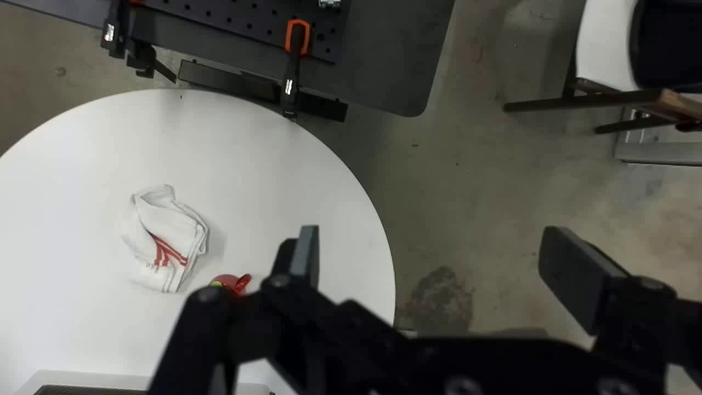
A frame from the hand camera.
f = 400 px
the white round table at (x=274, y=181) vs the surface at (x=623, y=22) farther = surface at (x=623, y=22)
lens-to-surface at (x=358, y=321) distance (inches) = 4
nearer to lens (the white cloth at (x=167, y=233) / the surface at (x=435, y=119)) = white cloth at (x=167, y=233)
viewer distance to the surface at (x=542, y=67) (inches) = 59
